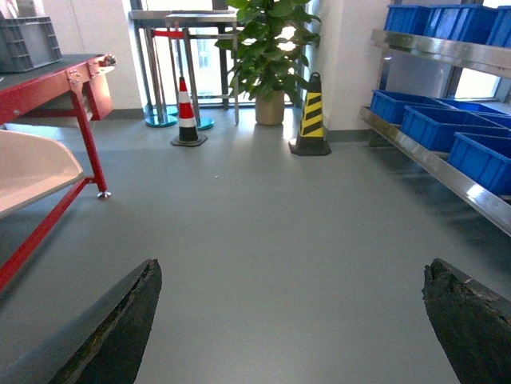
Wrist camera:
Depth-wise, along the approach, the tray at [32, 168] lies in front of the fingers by 17.8 cm.
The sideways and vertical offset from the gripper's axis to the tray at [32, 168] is 21.7 cm to the left and 4.9 cm down.
